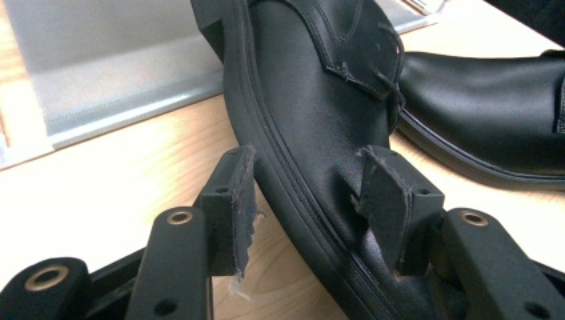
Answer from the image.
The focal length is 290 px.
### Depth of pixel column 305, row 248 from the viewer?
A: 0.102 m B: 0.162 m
A

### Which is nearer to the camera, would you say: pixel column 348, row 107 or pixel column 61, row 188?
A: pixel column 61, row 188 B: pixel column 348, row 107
B

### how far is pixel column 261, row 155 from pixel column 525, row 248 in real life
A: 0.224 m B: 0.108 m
A

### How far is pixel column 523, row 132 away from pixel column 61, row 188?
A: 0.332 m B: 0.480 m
A

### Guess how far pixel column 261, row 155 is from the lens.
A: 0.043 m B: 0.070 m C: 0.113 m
C

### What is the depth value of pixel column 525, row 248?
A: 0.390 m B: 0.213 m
B

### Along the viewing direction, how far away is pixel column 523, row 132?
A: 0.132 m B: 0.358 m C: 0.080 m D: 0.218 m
D

